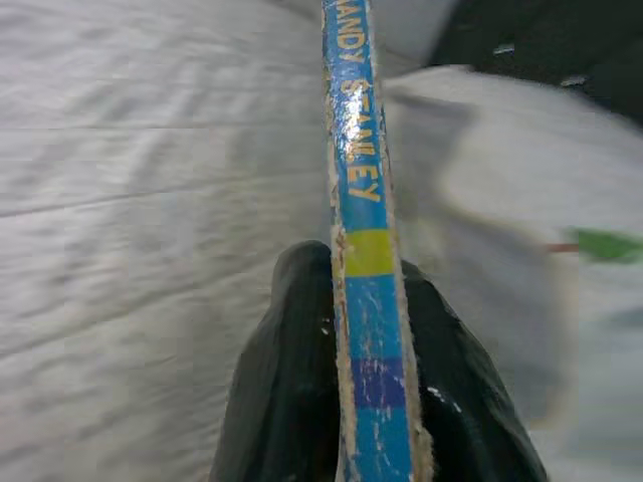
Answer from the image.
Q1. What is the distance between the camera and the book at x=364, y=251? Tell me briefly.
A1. In camera coordinates, the book at x=364, y=251 has a depth of 6.3cm.

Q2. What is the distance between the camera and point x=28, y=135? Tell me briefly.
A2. In camera coordinates, point x=28, y=135 has a depth of 33.5cm.

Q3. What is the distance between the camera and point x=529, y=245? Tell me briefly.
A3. In camera coordinates, point x=529, y=245 has a depth of 31.8cm.

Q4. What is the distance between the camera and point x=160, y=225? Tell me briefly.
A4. In camera coordinates, point x=160, y=225 has a depth of 30.1cm.

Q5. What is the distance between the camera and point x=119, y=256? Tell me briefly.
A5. In camera coordinates, point x=119, y=256 has a depth of 26.5cm.

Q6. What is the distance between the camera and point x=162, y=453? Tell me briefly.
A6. In camera coordinates, point x=162, y=453 has a depth of 18.6cm.

